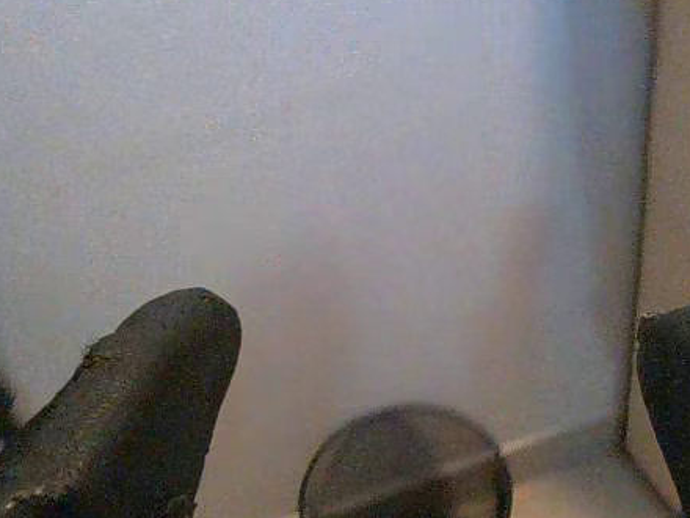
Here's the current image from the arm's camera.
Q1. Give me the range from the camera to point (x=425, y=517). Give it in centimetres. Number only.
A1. 91.3

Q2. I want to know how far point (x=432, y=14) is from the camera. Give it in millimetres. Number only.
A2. 605

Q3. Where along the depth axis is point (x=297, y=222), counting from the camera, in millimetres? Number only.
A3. 692

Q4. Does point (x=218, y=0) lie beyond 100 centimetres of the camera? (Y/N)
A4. N

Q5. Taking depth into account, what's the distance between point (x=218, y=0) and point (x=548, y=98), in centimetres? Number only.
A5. 34.0

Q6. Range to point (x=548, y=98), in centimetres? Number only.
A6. 66.8

